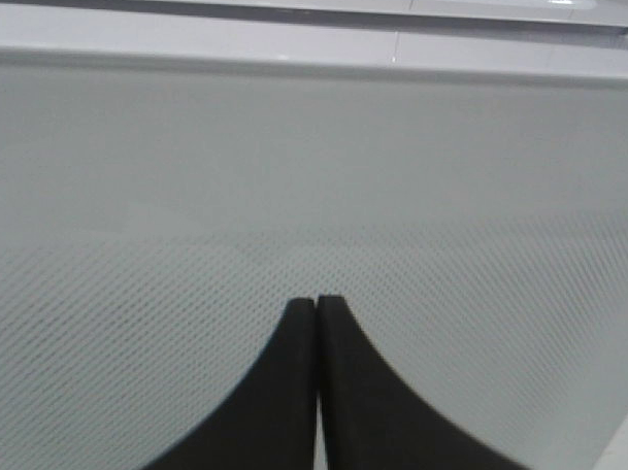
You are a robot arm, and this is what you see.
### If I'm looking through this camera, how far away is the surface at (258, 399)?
~3.1 in

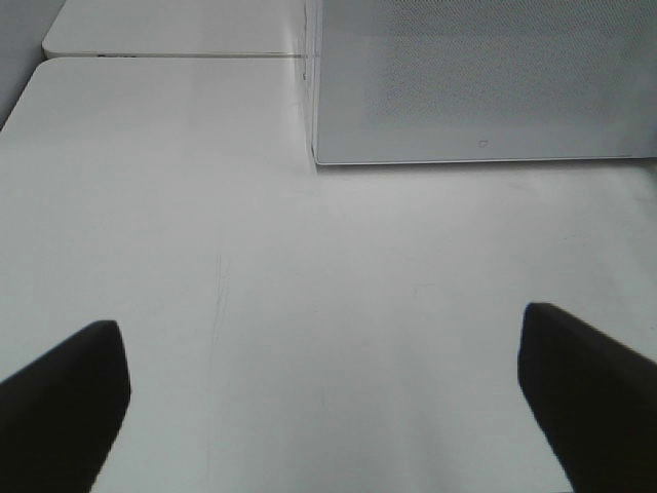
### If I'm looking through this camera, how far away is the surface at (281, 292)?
~17.2 in

